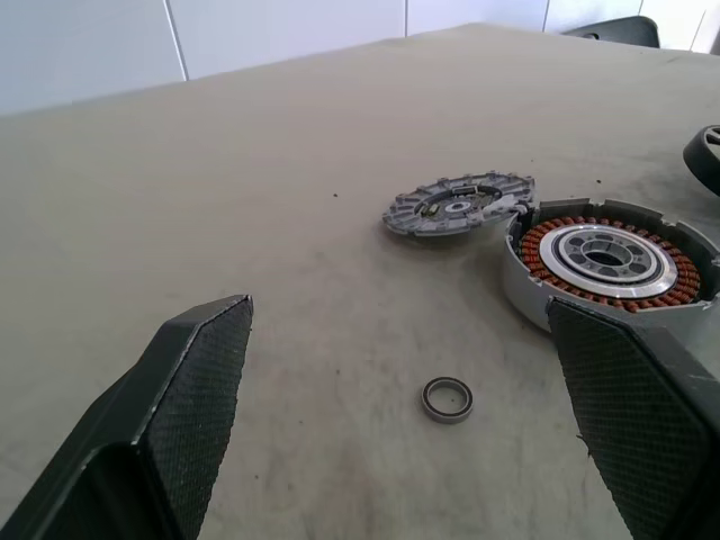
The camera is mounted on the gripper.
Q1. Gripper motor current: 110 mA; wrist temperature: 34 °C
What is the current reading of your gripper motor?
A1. My gripper motor current reads 110 mA.

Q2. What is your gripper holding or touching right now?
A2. My gripper isn't holding anything.

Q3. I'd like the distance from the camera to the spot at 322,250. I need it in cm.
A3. 25.4

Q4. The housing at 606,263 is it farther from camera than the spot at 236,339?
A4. Yep

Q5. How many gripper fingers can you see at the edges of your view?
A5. Two fingers

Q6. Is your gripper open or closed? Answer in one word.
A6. Open

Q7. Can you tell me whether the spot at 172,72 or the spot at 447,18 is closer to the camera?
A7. spot at 172,72

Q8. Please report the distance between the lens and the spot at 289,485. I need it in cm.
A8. 14.7

